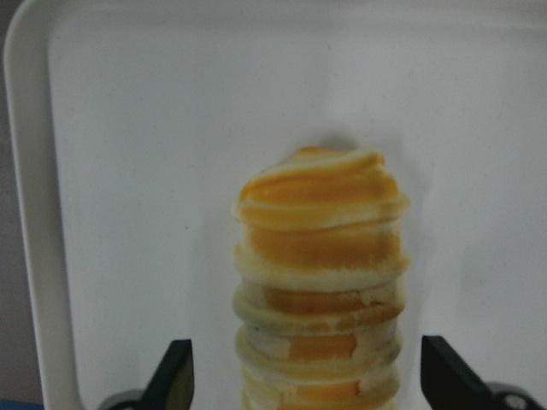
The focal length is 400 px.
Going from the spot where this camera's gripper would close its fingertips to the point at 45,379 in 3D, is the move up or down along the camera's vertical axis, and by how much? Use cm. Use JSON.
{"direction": "down", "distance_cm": 2.4}

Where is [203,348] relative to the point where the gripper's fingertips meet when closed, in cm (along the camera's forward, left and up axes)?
(2.8, 4.6, -1.0)

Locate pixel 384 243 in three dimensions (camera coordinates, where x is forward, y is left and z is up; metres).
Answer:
(0.139, -0.038, -0.014)

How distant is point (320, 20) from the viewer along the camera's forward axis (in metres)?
0.151

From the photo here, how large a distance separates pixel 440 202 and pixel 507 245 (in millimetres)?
36

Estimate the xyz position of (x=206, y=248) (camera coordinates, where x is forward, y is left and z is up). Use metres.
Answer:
(0.176, 0.030, -0.019)

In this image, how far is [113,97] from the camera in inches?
6.34

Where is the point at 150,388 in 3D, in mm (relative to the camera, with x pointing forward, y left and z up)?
(114, 36, -53)

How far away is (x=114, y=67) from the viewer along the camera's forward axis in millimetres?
158

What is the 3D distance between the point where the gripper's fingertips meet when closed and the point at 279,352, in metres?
0.021

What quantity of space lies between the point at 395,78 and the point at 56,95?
0.447 feet

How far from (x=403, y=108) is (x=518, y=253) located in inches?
3.23

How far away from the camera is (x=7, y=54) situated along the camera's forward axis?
14.9cm

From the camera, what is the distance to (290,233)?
0.439ft

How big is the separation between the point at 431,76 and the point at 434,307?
0.100 m

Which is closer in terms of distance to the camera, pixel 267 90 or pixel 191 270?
pixel 267 90

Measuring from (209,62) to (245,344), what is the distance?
0.363 ft

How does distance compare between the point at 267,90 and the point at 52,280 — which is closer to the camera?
the point at 267,90

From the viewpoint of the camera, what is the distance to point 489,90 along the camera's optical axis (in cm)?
15.6

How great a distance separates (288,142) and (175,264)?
74 millimetres

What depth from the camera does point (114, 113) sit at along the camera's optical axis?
0.162m

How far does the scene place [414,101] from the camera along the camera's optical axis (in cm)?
15.8

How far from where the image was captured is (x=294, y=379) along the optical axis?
0.140m

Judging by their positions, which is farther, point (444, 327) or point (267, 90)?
point (444, 327)

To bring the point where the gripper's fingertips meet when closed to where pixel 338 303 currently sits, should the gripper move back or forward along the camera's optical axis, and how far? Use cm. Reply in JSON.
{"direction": "back", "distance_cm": 2.4}
